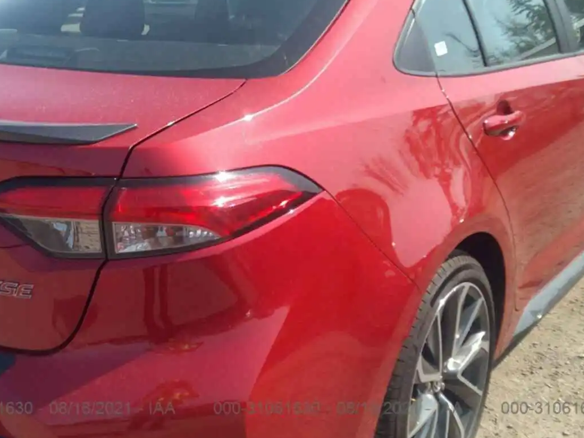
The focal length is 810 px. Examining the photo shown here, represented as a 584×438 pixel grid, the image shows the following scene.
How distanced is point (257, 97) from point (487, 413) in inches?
69.0

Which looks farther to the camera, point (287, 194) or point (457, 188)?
point (457, 188)

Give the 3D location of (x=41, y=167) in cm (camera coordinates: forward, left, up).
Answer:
(160, 51, 10)

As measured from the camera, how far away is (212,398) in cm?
161

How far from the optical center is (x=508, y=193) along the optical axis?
2500 mm

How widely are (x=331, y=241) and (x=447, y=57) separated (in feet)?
2.80

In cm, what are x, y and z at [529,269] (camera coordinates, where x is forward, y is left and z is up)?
(283, -80, -17)

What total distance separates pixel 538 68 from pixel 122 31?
1396 mm

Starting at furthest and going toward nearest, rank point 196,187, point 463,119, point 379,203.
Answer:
point 463,119, point 379,203, point 196,187

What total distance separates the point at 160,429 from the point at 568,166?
193cm

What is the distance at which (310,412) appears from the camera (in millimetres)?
1804

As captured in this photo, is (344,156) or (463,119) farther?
(463,119)

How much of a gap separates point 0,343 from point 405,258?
0.96 m

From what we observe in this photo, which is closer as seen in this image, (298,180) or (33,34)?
(298,180)

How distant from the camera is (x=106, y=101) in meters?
1.81

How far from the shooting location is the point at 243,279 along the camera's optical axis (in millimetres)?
1622

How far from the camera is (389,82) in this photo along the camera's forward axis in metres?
2.09

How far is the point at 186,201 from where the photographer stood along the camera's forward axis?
5.17ft

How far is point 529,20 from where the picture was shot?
2.92m

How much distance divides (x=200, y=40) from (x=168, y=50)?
0.33 feet

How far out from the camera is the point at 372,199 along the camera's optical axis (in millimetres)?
1897

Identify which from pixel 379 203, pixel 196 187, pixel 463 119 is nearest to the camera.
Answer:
pixel 196 187

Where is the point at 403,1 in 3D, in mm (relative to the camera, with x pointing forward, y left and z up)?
(2258, -305, 599)
